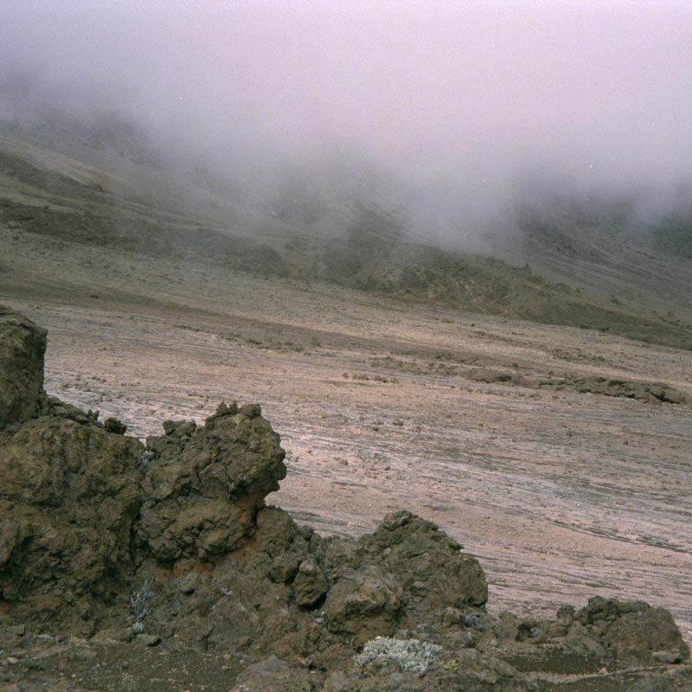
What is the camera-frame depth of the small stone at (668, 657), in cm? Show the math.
Edges: (652, 658), (684, 655)
True size parallel to the image plane ≈ 18.7 cm
Size in the image = sqrt((684 - 652)^2 + (658 - 655)^2) = 32 px
Focal length ≈ 930 px
Distance = focal length * true size / size in the image = 930 * 18.7 / 32 = 543.5 cm
